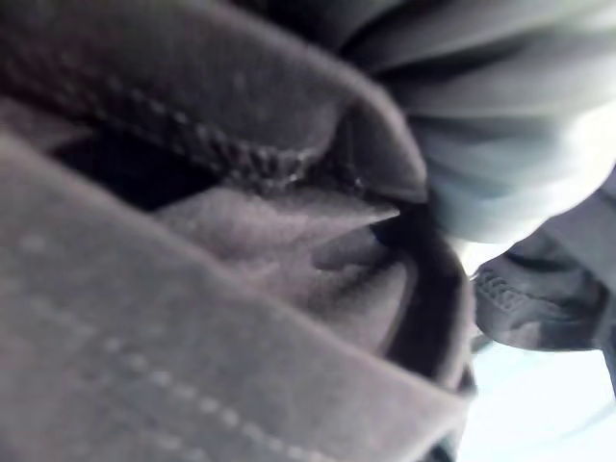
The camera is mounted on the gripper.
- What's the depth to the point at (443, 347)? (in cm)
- The photo places the point at (443, 347) at a depth of 8.2 cm.
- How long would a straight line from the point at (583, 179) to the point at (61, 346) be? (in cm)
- The real-world distance between the point at (583, 179) and the point at (61, 346) is approximately 12.2 cm.
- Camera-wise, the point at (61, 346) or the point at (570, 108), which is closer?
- Comparing the point at (61, 346) with the point at (570, 108), the nearer to the camera is the point at (61, 346).
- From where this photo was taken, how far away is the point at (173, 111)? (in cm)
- The point at (173, 111) has a depth from the camera of 5.9 cm.
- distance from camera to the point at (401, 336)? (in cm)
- Measured from the camera, the point at (401, 336) is 8.6 cm away.
